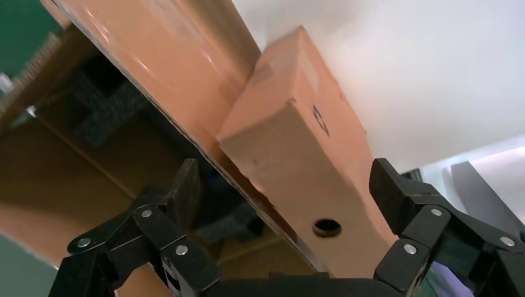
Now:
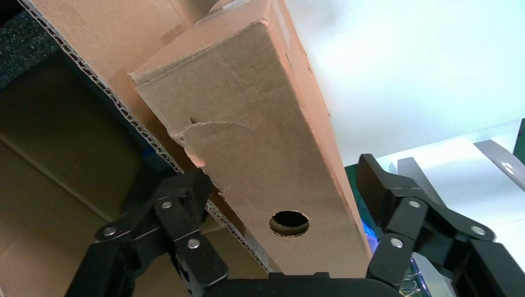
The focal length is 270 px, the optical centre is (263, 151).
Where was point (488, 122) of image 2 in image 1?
out of view
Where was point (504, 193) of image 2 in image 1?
out of view
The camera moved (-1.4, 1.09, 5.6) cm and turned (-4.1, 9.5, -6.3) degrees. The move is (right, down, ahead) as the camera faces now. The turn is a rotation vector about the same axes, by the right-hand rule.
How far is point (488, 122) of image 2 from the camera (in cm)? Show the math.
In image 1: out of view, so can't triangulate
Depth by eye ≈ 41.2 cm
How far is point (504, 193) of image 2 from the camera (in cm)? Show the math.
In image 1: out of view, so can't triangulate
Depth by eye ≈ 74.6 cm
